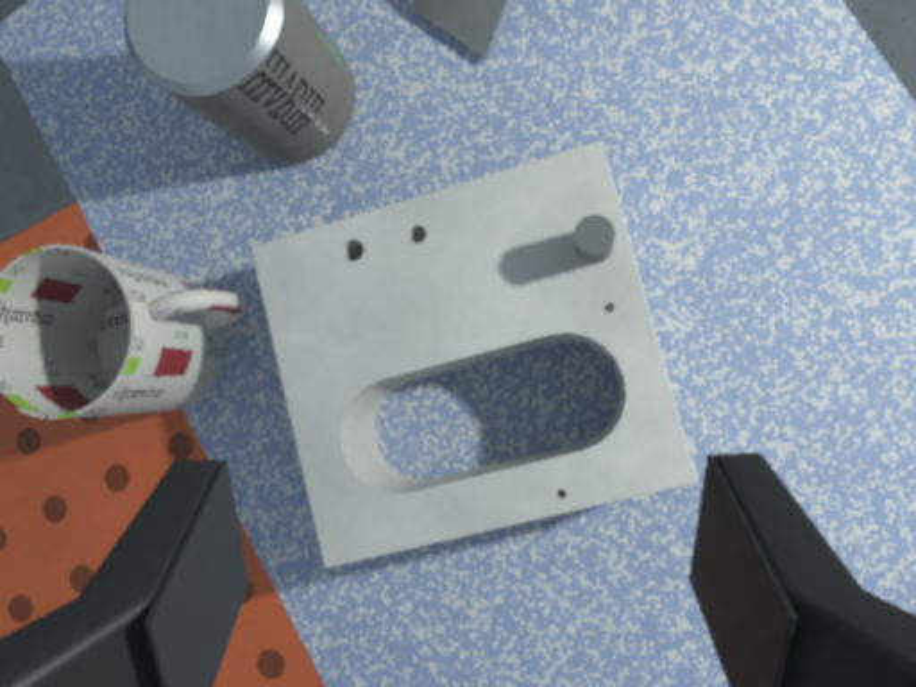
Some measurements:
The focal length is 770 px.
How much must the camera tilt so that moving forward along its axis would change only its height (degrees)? 10 deg
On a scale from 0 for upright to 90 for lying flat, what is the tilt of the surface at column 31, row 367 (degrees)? 1 deg
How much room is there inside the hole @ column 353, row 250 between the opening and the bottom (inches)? 0.7 inches
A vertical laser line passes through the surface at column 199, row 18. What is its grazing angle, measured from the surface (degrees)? 90 deg
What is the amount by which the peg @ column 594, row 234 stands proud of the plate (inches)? 1.0 inches
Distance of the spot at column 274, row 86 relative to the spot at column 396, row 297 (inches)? 4.3 inches
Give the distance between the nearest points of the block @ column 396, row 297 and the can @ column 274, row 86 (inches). 2.1 inches
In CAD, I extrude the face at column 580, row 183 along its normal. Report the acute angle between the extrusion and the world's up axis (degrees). 0 deg
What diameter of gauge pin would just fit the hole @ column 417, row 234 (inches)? 0.3 inches
